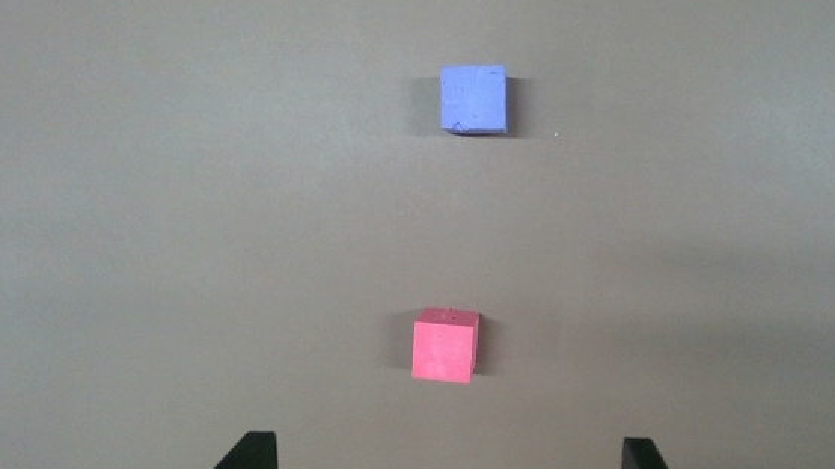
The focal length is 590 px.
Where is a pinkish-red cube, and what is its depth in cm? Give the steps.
Pixel: (445, 346)
Endpoints: (442, 380), (448, 308)
Span in pixels = sqrt((448 - 442)^2 + (380 - 308)^2) = 72 px
Physical span ≈ 7.6 cm
Distance from the camera = focal length * physical span / span in pixels = 590 * 7.6 / 72 = 62.3 cm
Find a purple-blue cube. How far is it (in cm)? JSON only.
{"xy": [475, 100], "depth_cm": 55.2}
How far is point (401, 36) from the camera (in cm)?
60.5
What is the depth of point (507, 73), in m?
0.60
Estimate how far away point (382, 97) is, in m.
0.61
